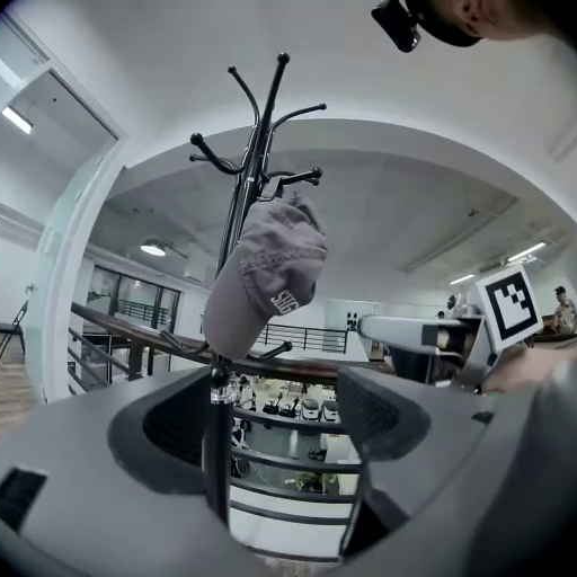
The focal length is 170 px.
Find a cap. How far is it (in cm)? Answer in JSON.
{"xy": [264, 276], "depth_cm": 19.3}
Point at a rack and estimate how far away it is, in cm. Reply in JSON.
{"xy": [251, 170], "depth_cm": 28.2}
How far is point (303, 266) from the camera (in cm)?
18.7
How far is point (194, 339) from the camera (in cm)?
63.8
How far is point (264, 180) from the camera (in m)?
0.292
